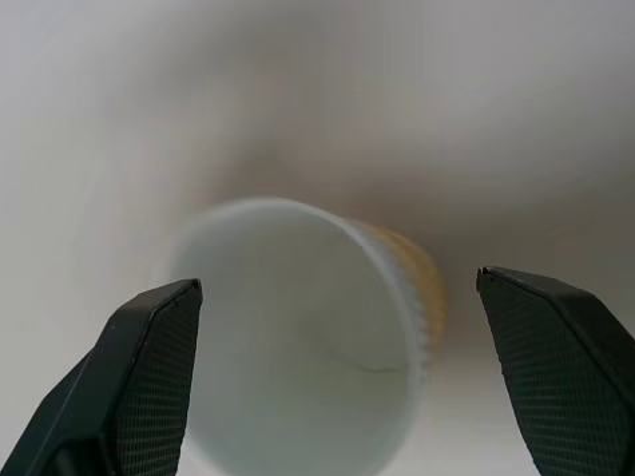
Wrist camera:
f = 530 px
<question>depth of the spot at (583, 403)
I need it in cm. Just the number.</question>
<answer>7.3</answer>
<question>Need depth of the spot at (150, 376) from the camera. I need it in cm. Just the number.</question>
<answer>7.2</answer>
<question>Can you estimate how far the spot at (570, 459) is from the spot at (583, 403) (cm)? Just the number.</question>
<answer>1.0</answer>
